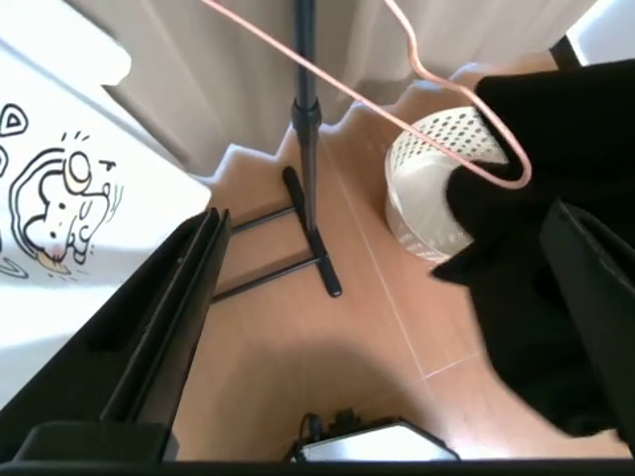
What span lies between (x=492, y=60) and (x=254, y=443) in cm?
125.9

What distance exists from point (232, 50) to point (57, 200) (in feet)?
1.506

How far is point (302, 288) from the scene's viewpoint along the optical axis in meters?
1.241

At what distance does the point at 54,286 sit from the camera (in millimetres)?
456

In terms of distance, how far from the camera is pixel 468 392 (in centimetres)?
120.0

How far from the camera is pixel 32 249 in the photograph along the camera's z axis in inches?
18.65

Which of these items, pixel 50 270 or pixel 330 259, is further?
pixel 330 259

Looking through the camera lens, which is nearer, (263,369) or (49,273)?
(49,273)

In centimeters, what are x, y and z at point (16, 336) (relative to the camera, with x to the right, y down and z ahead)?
(-27.0, 8.9, 41.0)

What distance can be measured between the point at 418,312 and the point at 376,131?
1.899ft

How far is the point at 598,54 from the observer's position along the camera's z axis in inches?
45.41

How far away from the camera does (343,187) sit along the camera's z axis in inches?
51.49

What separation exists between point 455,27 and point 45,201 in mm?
907

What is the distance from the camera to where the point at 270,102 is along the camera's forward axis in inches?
41.55

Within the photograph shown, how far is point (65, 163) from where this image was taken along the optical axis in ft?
1.650

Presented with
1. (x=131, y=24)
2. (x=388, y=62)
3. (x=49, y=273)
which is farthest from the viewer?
(x=388, y=62)

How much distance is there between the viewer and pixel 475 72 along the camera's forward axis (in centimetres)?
125.7

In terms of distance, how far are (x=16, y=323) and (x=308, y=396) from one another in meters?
0.884

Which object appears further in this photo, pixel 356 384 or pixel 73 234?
pixel 356 384

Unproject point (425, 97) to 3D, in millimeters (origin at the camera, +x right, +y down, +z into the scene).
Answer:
(345, -448, 1333)

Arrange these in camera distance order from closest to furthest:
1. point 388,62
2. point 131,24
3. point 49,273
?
point 49,273 → point 131,24 → point 388,62

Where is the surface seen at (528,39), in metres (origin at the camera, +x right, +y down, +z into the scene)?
(0.586, -0.553, 1.133)

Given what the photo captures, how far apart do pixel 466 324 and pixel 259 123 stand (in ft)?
2.689
